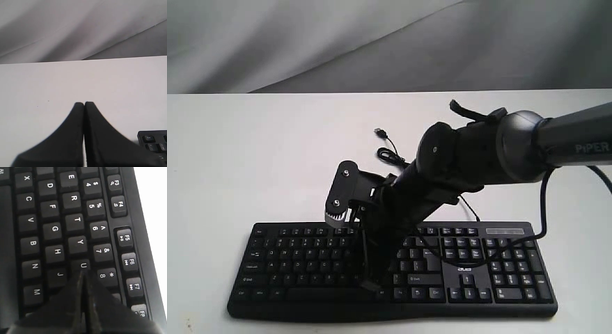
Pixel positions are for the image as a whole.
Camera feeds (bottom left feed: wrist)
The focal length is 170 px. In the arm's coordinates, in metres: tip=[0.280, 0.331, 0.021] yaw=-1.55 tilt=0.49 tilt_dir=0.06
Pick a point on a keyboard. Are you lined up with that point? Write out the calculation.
Keyboard: pixel (5, 254)
Spot straight below the gripper: (83, 289)
Gap right in the picture ≈ -0.062 m
Gap up in the picture ≈ 0.025 m
Picture right, in the arm's axes = (cos(yaw), sin(yaw)) = (cos(-1.55), sin(-1.55)) = (0.021, -1.000)
Picture up, in the arm's axes = (-sin(yaw), cos(yaw)) = (1.000, 0.021)
Move = gap right × picture right + gap up × picture up = -0.062 × (0.021, -1.000) + 0.025 × (1.000, 0.021) = (0.024, 0.063) m
New position = tip + move = (0.280, 0.331) + (0.024, 0.063) = (0.304, 0.394) m
Length of the move = √(0.024² + 0.063²) = 0.067 m
Lined up (within 0.02 m)? 0.067 ≥ 0.02, so no
